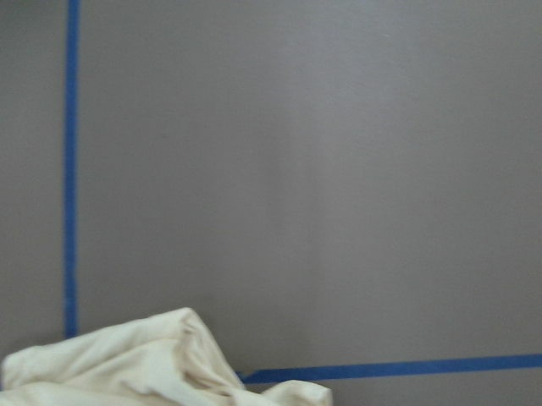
From where the picture was taken, the surface at (63, 332) is about 11.5in away.
Judging by eye, the surface at (365, 233) is 11.8in from the camera.
The estimated depth of the surface at (345, 309) from the camera is 11.5in.
In this image, the depth of the surface at (179, 277) is roughly 11.7in.
The z-distance from the camera to the surface at (107, 109) is 12.2in.
From the lens, the surface at (153, 128) is about 12.1in away.
The straight-line distance between the surface at (345, 309) and the surface at (107, 109) is 9.5in.
